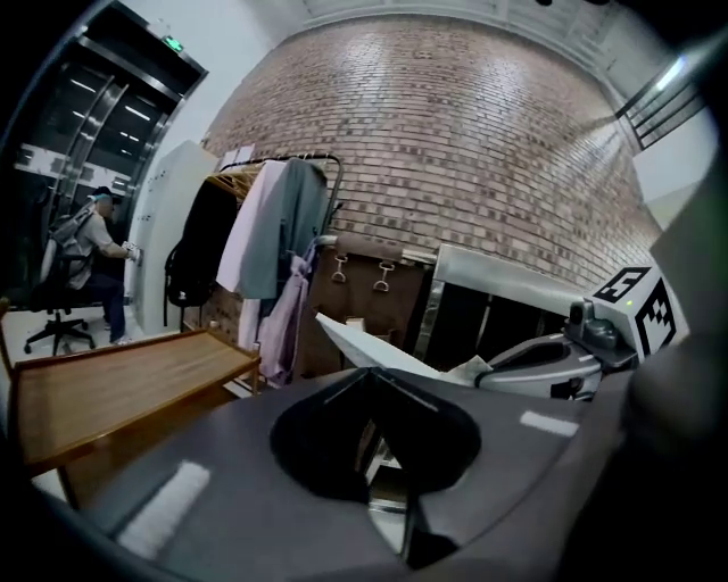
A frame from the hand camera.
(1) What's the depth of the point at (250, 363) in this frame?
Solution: The distance from the camera to the point at (250, 363) is 42.5 cm.
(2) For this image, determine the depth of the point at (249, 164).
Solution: In camera coordinates, the point at (249, 164) has a depth of 81.6 cm.
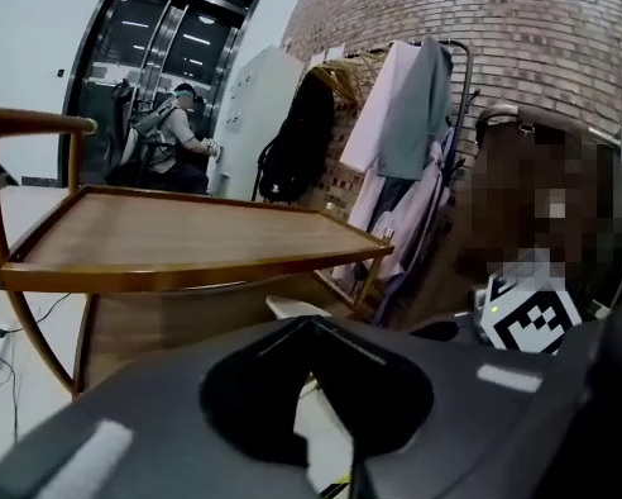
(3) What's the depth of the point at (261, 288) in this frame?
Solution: The distance from the camera to the point at (261, 288) is 56.4 cm.
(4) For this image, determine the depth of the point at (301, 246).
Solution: In camera coordinates, the point at (301, 246) has a depth of 33.5 cm.
